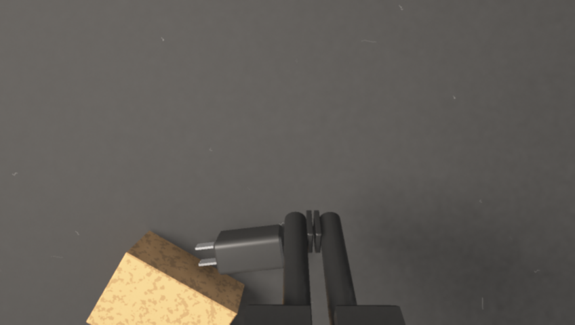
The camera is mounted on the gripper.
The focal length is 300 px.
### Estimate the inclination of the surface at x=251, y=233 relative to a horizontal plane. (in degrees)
90

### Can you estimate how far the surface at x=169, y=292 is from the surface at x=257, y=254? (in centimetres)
6.3

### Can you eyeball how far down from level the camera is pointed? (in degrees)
77

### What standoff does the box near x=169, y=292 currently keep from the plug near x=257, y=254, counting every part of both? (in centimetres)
0.5

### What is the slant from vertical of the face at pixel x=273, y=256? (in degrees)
90

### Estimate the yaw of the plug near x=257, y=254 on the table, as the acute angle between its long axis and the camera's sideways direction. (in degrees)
7

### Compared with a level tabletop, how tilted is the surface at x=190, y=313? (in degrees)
0

